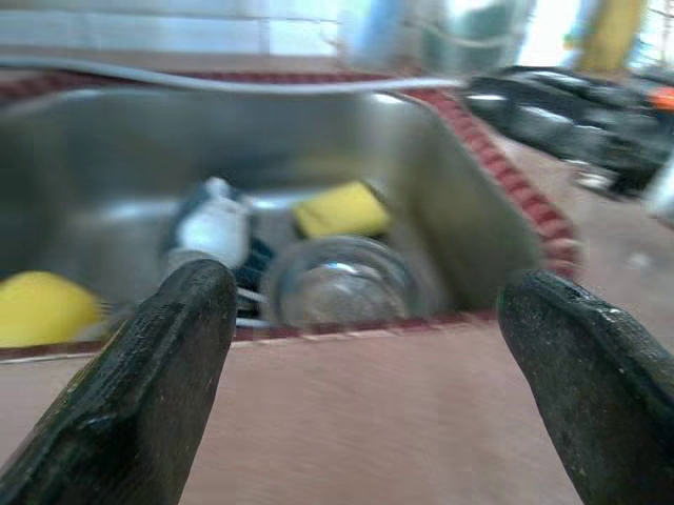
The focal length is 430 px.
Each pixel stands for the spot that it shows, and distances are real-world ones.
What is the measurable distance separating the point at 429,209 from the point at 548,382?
36.6cm

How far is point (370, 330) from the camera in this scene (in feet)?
0.618

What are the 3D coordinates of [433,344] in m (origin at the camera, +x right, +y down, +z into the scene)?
(0.041, 0.041, 0.185)

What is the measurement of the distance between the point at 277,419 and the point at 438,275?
11.51 inches

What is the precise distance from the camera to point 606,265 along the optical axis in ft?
0.769

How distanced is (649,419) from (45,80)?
0.495 meters

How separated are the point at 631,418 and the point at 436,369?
0.380 ft

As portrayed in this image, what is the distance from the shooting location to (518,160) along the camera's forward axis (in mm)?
327

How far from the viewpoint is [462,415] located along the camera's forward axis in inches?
6.30

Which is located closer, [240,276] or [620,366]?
[620,366]

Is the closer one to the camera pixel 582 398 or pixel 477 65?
pixel 582 398

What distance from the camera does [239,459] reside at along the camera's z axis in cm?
14.2

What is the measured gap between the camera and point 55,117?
1.277ft

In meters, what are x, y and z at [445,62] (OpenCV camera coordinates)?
(0.106, -0.188, 0.419)

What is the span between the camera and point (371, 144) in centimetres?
48.2

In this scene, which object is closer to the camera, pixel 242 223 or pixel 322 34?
pixel 242 223

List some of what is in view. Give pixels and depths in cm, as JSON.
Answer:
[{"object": "bowl", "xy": [343, 280], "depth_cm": 44.0}]

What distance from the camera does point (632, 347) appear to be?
0.066m
